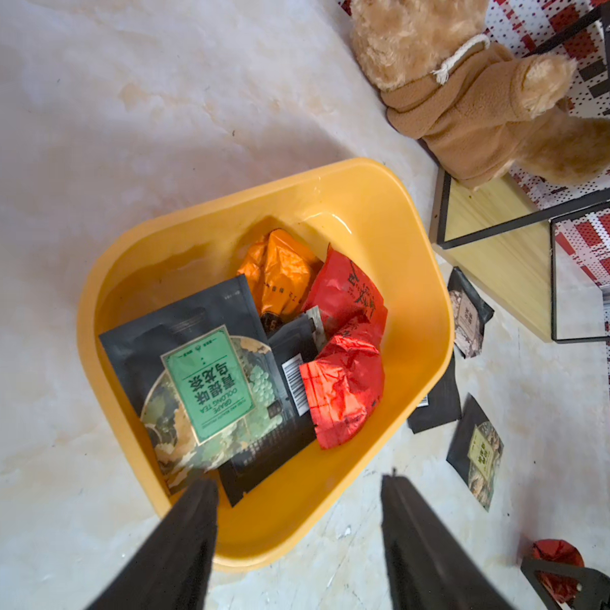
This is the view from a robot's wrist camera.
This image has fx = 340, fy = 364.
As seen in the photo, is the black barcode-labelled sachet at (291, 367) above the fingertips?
Yes.
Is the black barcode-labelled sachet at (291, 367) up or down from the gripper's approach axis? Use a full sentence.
In the gripper frame, the vertical direction toward the black barcode-labelled sachet at (291, 367) is down.
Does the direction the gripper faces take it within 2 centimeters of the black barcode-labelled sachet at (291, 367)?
no
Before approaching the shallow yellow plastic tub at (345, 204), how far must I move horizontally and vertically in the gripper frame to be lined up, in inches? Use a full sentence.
In the tool frame, pointing the fingers straight at the shallow yellow plastic tub at (345, 204) calls for a shift of 1.6 inches to the right and 1.0 inches up.
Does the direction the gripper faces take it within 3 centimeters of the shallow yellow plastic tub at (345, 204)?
no
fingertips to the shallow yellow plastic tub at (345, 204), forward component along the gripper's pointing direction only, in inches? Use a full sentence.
Ignoring sideways offset, the shallow yellow plastic tub at (345, 204) is ahead of the fingertips along the tool axis by 9.0 inches.
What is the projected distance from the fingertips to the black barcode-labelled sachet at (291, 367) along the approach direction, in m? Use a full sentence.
To be level with the black barcode-labelled sachet at (291, 367), the gripper must still advance 0.116 meters.
